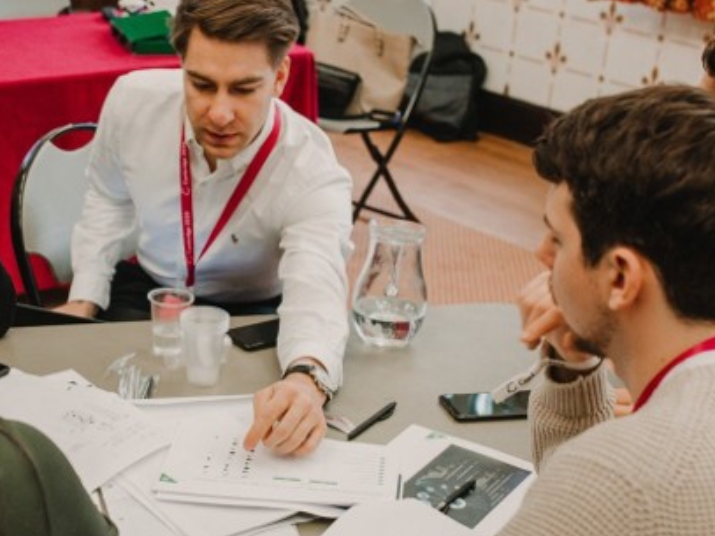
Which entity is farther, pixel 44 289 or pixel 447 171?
pixel 447 171

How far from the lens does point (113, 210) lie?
2.51 meters

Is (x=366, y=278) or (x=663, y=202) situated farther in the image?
(x=366, y=278)

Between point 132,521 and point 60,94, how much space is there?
92.2 inches

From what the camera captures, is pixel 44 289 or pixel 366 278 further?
pixel 44 289

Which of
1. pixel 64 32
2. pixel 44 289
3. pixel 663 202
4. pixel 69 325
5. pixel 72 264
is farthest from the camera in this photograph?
pixel 64 32

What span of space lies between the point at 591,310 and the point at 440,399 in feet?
2.14

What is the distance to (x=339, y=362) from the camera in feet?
6.12

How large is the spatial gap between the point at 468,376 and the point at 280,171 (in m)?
0.61

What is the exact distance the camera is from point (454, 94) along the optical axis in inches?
232

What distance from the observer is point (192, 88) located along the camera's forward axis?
2307 mm

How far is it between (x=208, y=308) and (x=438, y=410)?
37 centimetres

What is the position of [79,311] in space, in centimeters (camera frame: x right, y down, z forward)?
(-52, 8, 230)

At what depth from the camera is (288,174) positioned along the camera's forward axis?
91.7 inches

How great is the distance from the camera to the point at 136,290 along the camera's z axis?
2.53 m

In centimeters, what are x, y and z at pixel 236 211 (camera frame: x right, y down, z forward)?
(-23, -11, 234)

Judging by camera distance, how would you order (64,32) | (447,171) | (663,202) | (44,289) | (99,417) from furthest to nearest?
(447,171) → (64,32) → (44,289) → (99,417) → (663,202)

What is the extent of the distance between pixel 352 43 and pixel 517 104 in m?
1.44

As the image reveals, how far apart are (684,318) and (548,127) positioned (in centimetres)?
26

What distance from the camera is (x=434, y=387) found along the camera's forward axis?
1.91 metres

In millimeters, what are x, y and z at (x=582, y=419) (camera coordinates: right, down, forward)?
(274, 185, 1570)

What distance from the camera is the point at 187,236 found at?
93.7 inches

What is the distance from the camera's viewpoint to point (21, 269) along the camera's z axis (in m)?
2.42
